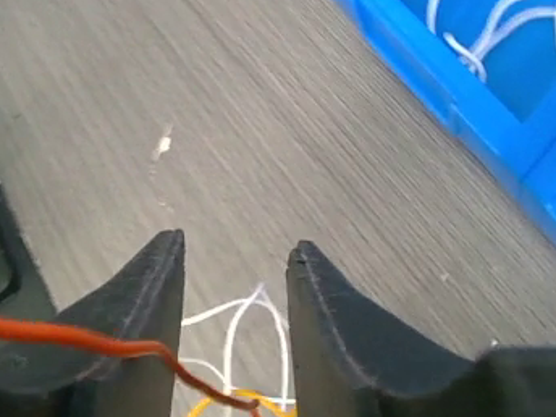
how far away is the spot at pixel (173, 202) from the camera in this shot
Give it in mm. 340 mm.
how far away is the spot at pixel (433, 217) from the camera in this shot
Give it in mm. 298 mm.
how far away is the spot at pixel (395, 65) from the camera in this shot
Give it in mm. 295 mm.
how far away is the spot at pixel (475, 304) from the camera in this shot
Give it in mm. 281 mm.
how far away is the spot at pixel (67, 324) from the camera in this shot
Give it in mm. 91 mm.
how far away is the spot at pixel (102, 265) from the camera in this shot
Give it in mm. 341 mm.
